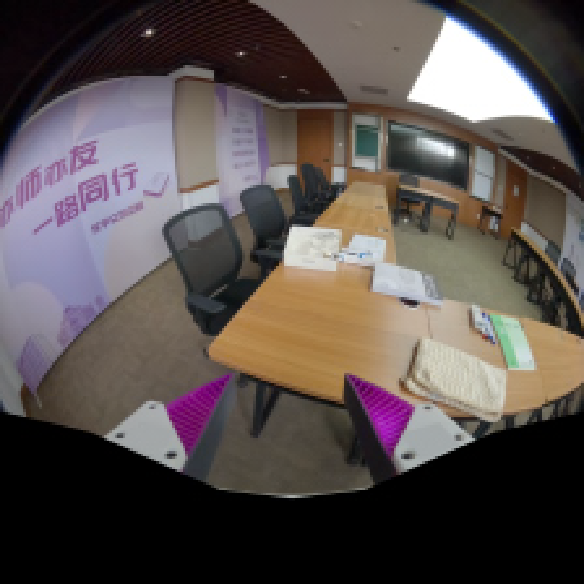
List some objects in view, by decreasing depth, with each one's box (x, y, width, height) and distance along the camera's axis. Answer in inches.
1. wooden door: [297, 110, 37, 72], 190.9 in
2. large black display screen: [388, 123, 81, 67], 167.2 in
3. black mesh office chair: [396, 175, 24, 44], 163.4 in
4. black mesh office chair: [315, 167, 29, 31], 130.5 in
5. purple white banner: [216, 86, 53, 130], 128.5 in
6. black mesh office chair: [300, 164, 31, 45], 106.4 in
7. black mesh office chair: [287, 175, 31, 52], 87.7 in
8. black mesh office chair: [240, 185, 47, 91], 68.6 in
9. black mesh office chair: [162, 203, 99, 133], 46.3 in
10. white book: [349, 235, 37, 28], 43.7 in
11. white box: [284, 227, 58, 44], 37.0 in
12. white book: [370, 263, 73, 42], 31.9 in

